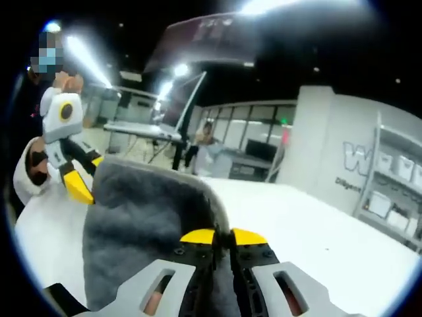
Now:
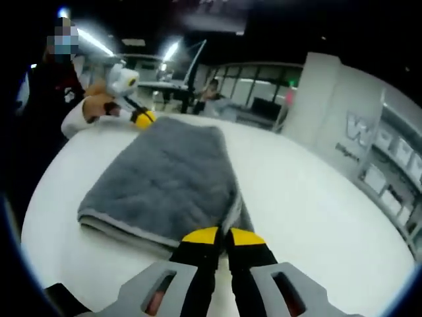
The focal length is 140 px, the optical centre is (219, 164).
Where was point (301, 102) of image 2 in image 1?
[296, 141]
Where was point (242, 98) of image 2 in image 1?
[236, 141]
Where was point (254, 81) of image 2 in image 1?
[247, 122]
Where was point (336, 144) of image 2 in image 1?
[336, 178]
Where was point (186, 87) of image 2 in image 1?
[179, 137]
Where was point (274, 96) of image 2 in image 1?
[268, 136]
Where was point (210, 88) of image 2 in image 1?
[203, 132]
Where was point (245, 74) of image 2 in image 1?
[238, 115]
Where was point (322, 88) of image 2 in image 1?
[317, 123]
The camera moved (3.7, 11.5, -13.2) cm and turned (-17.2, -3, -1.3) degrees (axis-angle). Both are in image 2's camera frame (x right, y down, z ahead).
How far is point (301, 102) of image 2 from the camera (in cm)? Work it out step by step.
Match in image 1: (296, 141)
Lens distortion: too large to triangulate
Estimated depth ≈ 212.7 cm
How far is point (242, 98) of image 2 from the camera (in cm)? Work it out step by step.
Match in image 1: (236, 141)
Lens distortion: too large to triangulate
Estimated depth ≈ 408.1 cm
